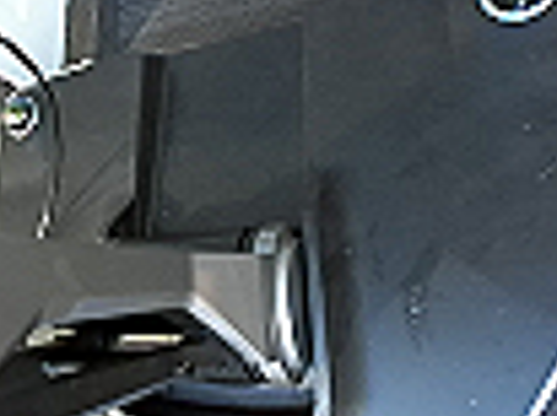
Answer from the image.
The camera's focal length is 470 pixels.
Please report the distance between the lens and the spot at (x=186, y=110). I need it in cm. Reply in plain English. From where the picture was taken, the spot at (x=186, y=110) is about 51.7 centimeters away.
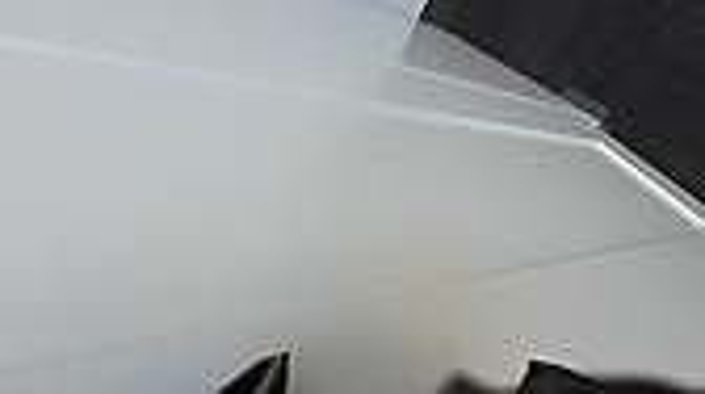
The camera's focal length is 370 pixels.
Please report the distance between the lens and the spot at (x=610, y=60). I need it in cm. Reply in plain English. From where the picture was taken, the spot at (x=610, y=60) is about 75.0 centimeters away.
